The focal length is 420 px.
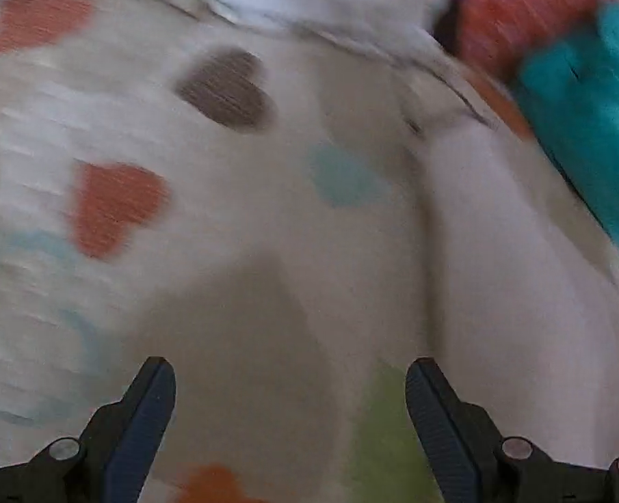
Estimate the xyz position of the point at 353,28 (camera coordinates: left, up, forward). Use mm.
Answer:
(-41, 197, 332)

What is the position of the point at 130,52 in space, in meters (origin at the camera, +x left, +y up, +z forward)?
(0.121, 0.136, 0.244)

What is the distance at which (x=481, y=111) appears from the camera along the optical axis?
0.375 m

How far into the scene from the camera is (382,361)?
0.702 feet

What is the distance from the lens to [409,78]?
346 mm

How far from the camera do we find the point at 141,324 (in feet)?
0.592

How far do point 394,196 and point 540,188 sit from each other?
0.617ft

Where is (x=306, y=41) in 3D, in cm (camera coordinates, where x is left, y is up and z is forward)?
(0.1, 17.2, 31.4)

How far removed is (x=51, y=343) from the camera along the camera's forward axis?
15.8 centimetres

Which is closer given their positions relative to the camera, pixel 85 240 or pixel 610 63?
pixel 85 240

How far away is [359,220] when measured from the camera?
25.4 centimetres

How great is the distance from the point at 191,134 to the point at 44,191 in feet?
0.307

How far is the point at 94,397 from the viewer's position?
0.512 ft

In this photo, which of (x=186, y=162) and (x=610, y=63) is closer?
(x=186, y=162)

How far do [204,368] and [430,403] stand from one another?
0.115m

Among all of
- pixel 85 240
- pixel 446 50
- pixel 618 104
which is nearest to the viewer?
pixel 85 240

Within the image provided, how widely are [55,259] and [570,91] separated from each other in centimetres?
48.3

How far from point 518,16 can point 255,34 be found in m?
0.327

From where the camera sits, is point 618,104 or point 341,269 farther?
point 618,104

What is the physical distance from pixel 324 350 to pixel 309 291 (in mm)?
33

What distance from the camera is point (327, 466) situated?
7.02 inches

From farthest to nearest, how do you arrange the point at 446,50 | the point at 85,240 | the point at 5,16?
the point at 446,50 → the point at 5,16 → the point at 85,240

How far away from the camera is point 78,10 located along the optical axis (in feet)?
0.786
